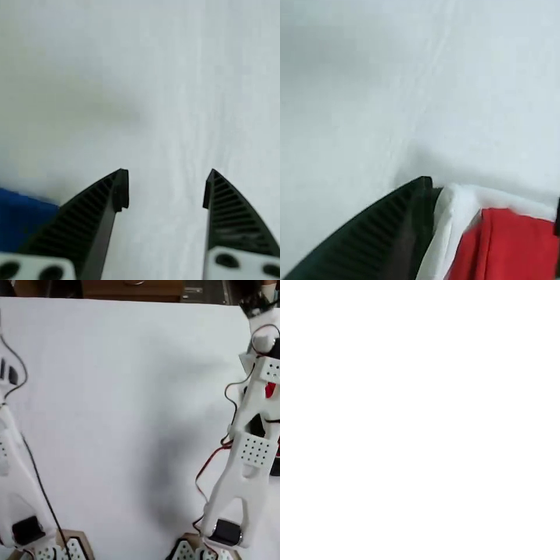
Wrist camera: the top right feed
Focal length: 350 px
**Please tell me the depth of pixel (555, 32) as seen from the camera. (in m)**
Maybe 0.237 meters.

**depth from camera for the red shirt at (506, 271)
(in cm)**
It's about 17.7 centimeters away.

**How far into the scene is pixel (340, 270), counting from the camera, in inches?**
Approximately 3.5 inches.

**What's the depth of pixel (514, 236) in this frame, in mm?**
Estimated at 183 millimeters.

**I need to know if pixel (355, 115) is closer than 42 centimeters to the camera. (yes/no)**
yes

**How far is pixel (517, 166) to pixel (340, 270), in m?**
0.170 meters or so.

